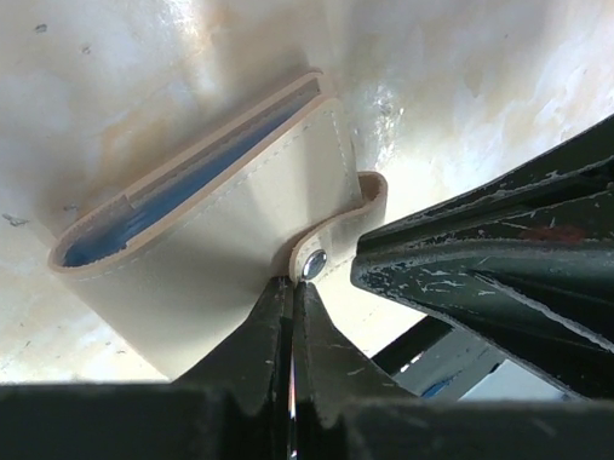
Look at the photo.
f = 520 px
[INFO] distance from the single metal snap at (314, 262) to the point at (442, 30) (cm): 8
[INFO] distance from the point at (126, 377) to the card holder at (229, 228) (cm): 7
[INFO] distance from the point at (200, 241) to the point at (313, 159) (cm): 3
[INFO] distance from the point at (45, 285) to the point at (269, 217) (cm): 6
